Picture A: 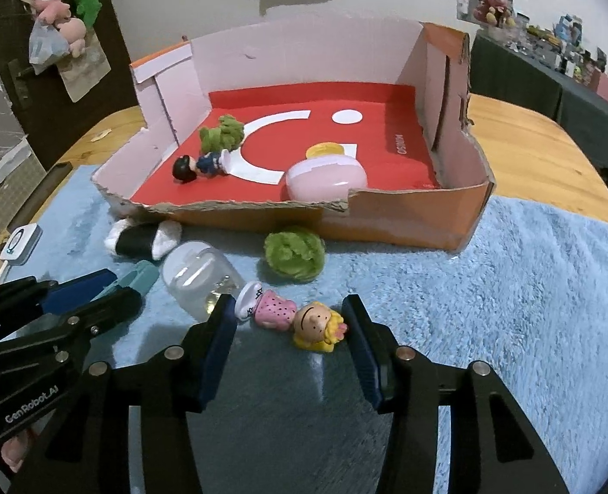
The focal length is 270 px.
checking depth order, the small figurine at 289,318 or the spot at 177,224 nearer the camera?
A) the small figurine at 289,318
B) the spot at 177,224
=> A
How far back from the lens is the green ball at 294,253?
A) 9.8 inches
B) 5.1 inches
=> B
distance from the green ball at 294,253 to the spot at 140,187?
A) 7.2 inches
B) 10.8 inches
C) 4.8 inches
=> A
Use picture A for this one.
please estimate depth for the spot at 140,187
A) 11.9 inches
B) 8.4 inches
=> B
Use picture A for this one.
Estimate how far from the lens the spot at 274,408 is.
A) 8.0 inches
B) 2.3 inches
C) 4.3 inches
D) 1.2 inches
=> C
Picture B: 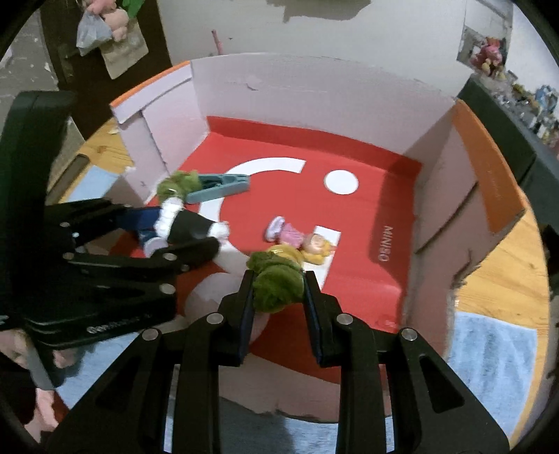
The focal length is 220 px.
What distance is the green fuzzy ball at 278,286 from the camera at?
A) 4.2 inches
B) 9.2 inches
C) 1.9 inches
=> A
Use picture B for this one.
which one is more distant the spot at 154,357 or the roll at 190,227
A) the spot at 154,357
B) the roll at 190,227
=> B
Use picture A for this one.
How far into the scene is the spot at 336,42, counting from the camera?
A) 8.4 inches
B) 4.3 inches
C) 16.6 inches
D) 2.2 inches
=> A
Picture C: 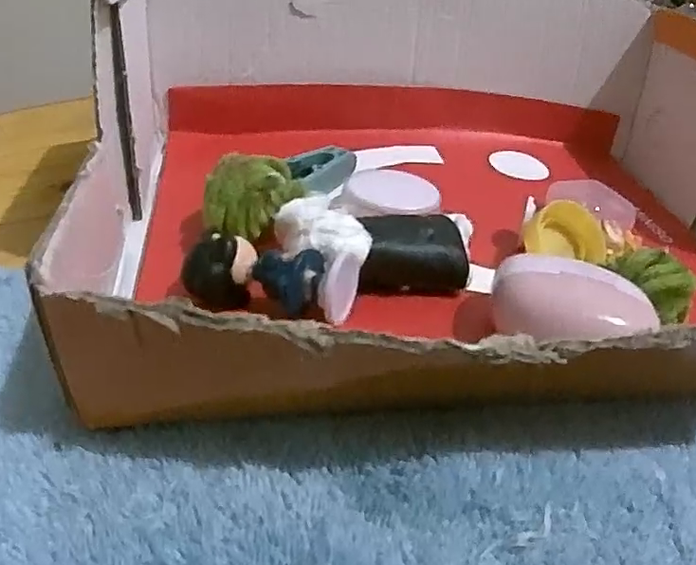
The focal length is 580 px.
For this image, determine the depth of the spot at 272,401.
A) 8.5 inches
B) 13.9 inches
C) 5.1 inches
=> C
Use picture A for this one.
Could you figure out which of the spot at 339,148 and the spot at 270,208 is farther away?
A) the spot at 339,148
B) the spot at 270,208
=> A
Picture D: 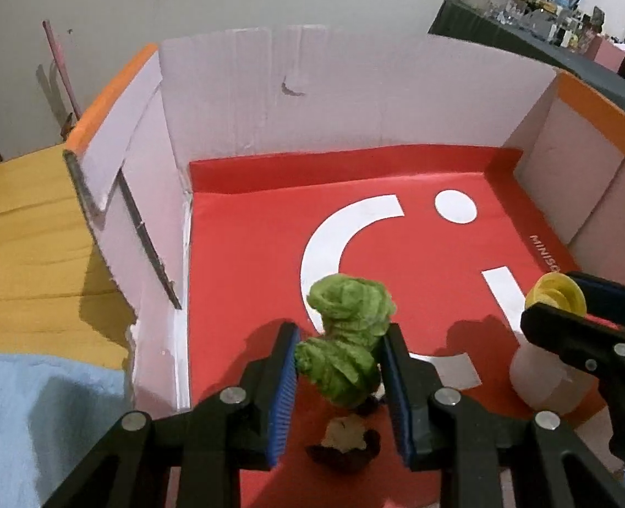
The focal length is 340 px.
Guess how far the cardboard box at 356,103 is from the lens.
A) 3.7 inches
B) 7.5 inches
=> B
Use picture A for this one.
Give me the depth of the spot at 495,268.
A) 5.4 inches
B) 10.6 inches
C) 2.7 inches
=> A
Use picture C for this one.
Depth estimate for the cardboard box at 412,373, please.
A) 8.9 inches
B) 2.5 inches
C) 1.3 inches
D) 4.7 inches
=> D
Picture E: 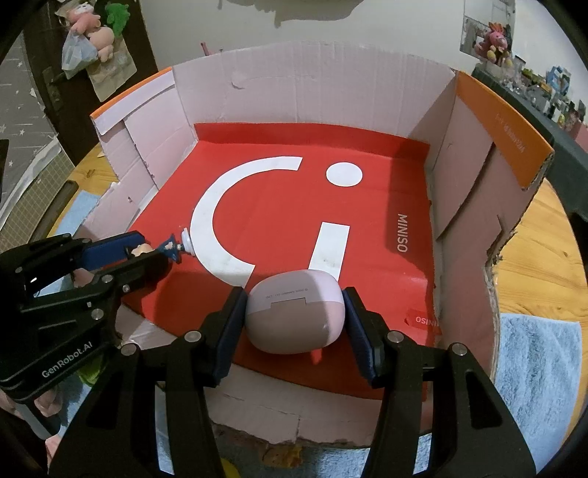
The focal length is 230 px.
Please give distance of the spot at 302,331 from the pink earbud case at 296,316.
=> 0.3 inches.
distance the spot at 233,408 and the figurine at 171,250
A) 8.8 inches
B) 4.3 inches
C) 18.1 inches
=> B
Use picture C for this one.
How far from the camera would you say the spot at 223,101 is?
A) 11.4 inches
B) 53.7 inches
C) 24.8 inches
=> A
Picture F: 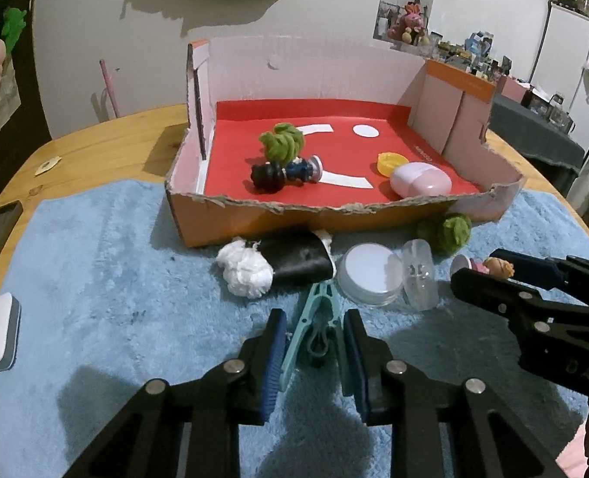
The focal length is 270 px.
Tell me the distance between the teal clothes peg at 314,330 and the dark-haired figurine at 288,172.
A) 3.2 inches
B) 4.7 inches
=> B
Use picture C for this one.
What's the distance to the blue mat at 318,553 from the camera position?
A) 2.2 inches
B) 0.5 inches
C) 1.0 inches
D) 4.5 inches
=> D
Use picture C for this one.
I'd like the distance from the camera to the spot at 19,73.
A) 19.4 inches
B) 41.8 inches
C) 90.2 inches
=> B
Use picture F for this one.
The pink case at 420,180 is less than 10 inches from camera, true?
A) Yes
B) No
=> A
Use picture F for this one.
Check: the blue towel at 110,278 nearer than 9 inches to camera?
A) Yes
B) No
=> A
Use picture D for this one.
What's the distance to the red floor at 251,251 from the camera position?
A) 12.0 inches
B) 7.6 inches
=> B
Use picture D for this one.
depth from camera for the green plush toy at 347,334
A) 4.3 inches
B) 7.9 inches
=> A
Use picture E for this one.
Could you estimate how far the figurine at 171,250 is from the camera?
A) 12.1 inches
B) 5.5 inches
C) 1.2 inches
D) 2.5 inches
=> B
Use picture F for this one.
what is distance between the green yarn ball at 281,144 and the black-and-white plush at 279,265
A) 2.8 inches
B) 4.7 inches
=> B
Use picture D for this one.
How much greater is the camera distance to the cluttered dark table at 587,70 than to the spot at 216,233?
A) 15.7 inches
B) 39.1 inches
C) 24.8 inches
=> A
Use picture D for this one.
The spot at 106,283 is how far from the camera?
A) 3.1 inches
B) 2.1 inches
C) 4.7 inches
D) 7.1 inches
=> D
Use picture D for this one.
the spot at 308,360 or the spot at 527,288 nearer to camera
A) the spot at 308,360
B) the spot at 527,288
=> A
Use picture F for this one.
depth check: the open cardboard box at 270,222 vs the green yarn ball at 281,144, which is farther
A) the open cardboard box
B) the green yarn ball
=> B
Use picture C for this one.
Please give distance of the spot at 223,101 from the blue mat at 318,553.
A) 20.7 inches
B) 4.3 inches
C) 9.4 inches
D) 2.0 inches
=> C
